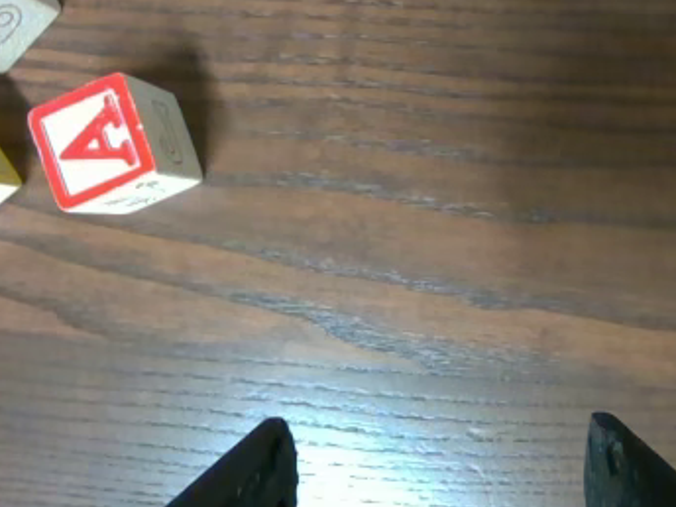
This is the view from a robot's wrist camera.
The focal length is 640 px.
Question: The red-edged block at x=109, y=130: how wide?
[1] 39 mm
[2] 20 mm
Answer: [1] 39 mm

